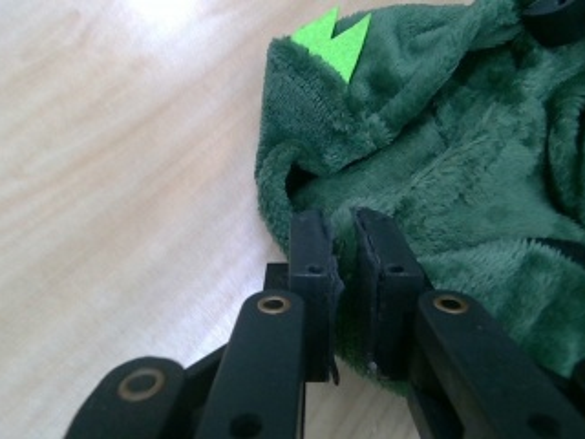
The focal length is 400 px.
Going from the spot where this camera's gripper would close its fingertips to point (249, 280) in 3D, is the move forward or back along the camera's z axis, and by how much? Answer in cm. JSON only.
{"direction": "forward", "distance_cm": 3.5}

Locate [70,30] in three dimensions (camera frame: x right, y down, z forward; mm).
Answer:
(-106, -91, 190)

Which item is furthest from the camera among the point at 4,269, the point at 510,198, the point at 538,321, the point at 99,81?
the point at 99,81

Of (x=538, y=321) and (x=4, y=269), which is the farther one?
(x=4, y=269)

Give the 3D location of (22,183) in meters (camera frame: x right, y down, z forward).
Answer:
(-0.109, -0.014, 0.161)

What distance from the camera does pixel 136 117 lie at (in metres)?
0.173

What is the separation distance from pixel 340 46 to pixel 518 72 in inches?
2.33

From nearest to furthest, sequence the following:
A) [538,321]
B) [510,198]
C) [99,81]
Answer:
1. [538,321]
2. [510,198]
3. [99,81]

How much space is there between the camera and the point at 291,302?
0.237ft

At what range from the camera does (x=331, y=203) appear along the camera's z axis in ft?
0.373

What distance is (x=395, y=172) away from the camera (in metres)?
0.121

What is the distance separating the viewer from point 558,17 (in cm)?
11.1

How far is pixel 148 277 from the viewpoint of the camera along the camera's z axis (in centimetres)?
14.8

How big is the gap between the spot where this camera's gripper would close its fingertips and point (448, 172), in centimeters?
4.1

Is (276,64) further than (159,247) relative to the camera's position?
No

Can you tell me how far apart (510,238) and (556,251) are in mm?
15

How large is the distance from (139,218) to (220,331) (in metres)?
0.055

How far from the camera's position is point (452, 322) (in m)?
0.065

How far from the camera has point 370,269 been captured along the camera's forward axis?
0.268ft

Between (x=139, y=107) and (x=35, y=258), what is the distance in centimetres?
7.5

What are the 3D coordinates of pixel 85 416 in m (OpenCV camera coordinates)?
(-0.027, 0.026, 0.052)

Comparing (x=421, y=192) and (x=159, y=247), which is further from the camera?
(x=159, y=247)

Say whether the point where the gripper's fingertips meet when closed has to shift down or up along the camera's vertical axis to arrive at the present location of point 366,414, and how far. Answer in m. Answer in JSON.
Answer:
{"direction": "down", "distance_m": 0.058}

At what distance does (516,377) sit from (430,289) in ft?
0.084

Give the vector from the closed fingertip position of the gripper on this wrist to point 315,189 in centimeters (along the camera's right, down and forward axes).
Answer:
(-0.4, -1.7, 0.5)

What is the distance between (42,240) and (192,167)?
6.3cm

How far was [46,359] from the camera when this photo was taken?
0.137 m
